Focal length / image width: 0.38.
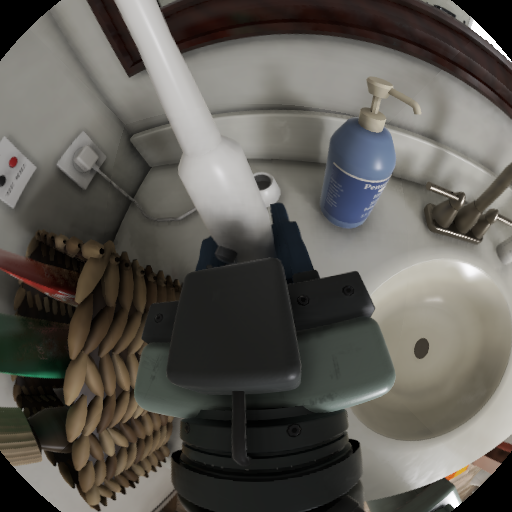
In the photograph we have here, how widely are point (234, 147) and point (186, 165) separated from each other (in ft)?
0.050

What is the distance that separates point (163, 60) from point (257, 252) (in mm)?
86

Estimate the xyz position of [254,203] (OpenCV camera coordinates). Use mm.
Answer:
(-1, -19, 70)

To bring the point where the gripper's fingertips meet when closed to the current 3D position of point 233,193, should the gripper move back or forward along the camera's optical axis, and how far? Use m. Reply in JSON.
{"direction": "back", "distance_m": 0.097}

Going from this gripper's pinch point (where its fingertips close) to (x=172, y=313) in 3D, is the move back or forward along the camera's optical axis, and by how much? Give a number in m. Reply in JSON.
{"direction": "back", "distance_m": 0.081}

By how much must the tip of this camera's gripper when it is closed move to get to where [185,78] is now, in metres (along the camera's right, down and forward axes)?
(-0.012, -0.012, -0.128)

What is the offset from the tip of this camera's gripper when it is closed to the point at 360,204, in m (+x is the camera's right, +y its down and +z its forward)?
(0.126, -0.033, 0.043)

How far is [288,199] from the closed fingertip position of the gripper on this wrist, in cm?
16.1

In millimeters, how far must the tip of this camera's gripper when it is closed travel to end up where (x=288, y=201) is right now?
158

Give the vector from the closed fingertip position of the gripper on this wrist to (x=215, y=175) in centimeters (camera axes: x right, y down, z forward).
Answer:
(-0.7, 0.4, -10.5)

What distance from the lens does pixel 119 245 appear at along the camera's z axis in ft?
1.062

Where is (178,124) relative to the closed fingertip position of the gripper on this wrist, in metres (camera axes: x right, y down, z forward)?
(-0.015, -0.006, -0.118)

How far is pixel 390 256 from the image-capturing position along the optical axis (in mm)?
234

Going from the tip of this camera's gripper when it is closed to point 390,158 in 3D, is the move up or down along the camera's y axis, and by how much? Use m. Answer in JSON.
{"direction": "up", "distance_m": 0.068}

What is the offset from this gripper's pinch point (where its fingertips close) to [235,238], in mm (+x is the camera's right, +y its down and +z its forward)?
(-5, 20, -77)

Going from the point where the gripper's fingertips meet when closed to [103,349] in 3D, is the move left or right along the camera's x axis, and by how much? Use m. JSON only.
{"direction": "left", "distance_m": 0.114}

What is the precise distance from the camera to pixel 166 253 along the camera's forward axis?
0.295 metres

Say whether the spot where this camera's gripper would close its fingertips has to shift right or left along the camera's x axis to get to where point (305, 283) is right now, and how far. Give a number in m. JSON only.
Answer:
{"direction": "right", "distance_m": 0.023}

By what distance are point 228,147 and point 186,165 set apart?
0.013m

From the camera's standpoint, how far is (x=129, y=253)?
1.020 feet
